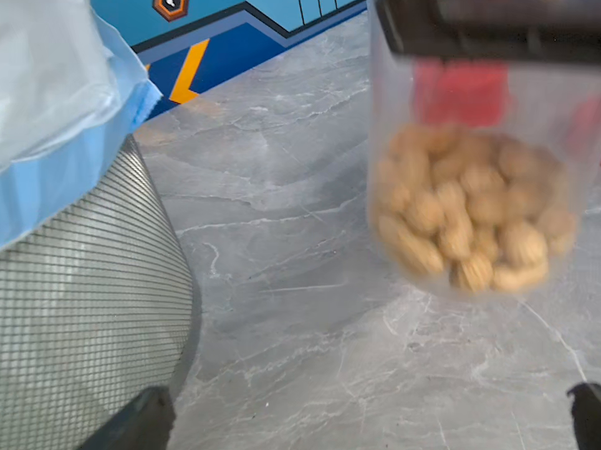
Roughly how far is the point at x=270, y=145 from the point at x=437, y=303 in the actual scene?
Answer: 9.9 in
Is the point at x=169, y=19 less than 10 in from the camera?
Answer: No
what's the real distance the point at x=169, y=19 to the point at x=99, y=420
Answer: 17.3 in
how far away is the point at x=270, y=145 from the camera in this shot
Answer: 18.2 in
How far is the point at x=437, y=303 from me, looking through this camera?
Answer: 11.6 in
